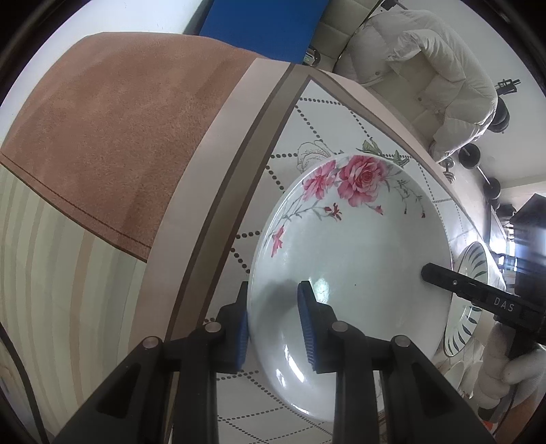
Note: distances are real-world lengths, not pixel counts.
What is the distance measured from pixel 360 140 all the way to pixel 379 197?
0.07 metres

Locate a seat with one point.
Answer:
(427, 61)

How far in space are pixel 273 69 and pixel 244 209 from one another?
134mm

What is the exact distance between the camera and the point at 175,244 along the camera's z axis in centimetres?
13.7

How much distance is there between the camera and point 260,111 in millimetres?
155

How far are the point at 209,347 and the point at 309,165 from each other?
148mm

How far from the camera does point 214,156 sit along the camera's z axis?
14.5cm

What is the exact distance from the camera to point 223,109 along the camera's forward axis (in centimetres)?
14.6

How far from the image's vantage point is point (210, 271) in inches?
5.64

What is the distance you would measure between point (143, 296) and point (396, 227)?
21.5cm

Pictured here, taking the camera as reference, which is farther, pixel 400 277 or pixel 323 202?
pixel 400 277

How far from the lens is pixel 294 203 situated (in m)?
0.13

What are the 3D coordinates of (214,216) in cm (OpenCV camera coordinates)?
(-4.3, -1.2, 14.5)

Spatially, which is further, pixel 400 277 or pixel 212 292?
pixel 400 277

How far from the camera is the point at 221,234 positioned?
14.6cm

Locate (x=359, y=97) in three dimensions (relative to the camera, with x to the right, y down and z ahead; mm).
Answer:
(93, -149, 183)

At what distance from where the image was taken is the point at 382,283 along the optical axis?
158 millimetres

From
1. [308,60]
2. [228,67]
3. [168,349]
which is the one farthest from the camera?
[308,60]
